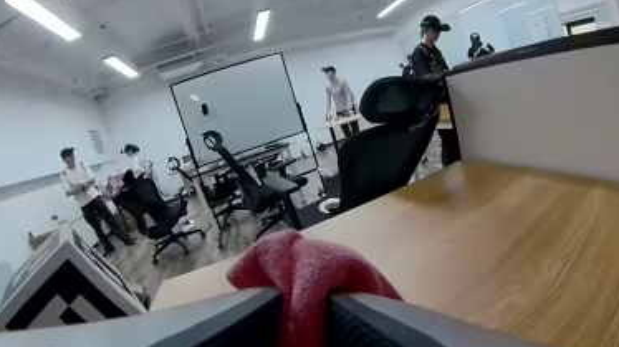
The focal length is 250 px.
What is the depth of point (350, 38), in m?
5.601
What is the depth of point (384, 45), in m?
5.773
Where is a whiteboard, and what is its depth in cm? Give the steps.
Pixel: (249, 99)
Opposite edges: (184, 125), (291, 91)
Size in the image = √((291 - 184)² + (125 - 91)²) = 112 px
Actual size ≈ 118.0 cm
Depth = focal length · actual size / size in the image = 250 · 118.0 / 112 = 263.4 cm
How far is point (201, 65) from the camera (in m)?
5.105
